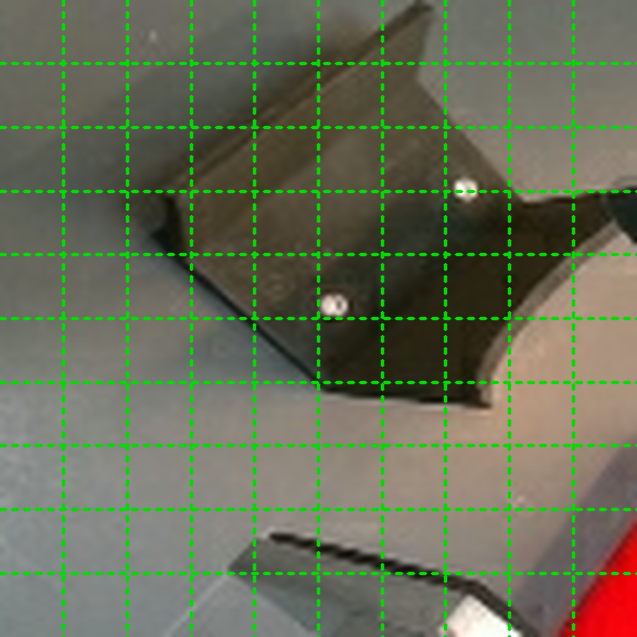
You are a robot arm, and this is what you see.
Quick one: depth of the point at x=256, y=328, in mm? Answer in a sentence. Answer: From the lens, the point at x=256, y=328 is about 328 millimetres away.
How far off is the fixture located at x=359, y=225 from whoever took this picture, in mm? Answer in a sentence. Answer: The picture puts the fixture located at x=359, y=225 at a depth of 345 millimetres.
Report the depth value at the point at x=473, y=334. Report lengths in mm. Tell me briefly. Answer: The point at x=473, y=334 is at a depth of 311 millimetres.
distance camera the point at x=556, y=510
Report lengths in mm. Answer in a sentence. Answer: Seen from the camera, the point at x=556, y=510 lies at a depth of 403 millimetres.
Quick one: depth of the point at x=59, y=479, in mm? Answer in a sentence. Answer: Measured from the camera, the point at x=59, y=479 is 295 millimetres away.
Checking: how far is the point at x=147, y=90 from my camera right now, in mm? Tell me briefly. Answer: The depth at the point at x=147, y=90 is 313 millimetres.
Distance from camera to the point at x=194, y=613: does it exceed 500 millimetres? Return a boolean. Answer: false
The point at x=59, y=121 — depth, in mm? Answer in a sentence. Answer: From where the picture was taken, the point at x=59, y=121 is about 298 millimetres away.
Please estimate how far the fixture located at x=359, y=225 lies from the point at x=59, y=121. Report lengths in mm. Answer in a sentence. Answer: The actual distance between the fixture located at x=359, y=225 and the point at x=59, y=121 is close to 102 millimetres.
